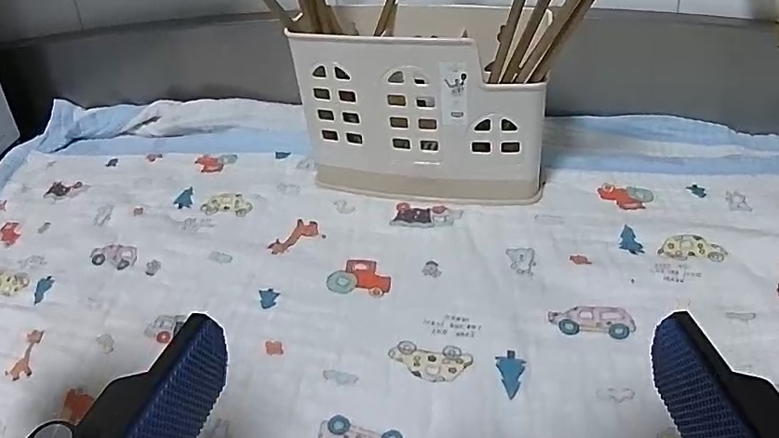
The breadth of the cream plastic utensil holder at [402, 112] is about 18.9cm.
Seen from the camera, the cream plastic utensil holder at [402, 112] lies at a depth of 42.7cm.
